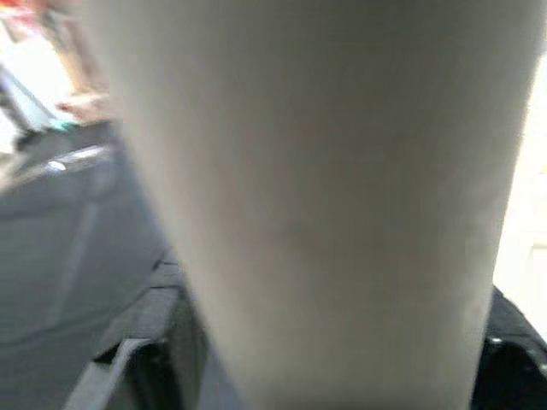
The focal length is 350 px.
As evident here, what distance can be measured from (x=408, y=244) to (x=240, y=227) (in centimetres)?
2.1

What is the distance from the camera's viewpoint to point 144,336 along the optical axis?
6.0 centimetres

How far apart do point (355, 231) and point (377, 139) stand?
1.2 centimetres

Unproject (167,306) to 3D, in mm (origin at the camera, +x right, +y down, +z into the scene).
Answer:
(-20, 20, 65)

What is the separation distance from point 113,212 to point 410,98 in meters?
0.382

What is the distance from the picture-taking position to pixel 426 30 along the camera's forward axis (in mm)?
33

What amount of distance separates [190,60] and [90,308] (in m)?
0.270

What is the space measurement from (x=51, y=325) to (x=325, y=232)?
27.6 centimetres

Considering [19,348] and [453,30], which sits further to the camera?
[19,348]

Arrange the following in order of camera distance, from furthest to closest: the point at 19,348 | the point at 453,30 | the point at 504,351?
the point at 19,348 → the point at 504,351 → the point at 453,30

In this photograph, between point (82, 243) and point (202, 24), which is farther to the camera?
point (82, 243)

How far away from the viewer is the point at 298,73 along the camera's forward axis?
0.035 meters

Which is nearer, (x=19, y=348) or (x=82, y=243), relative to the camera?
(x=19, y=348)

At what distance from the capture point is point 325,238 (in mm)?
43

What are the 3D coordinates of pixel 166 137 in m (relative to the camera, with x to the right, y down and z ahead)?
(-0.013, -0.007, 0.041)

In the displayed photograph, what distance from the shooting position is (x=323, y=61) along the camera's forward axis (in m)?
0.034

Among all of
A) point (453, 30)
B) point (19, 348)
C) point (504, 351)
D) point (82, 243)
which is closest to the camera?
point (453, 30)

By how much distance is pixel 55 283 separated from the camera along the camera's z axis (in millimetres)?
286

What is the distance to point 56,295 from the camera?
273 mm

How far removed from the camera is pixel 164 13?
34 millimetres

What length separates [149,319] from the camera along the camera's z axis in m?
0.063

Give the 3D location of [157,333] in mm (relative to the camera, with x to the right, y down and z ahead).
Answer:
(-20, 23, 60)
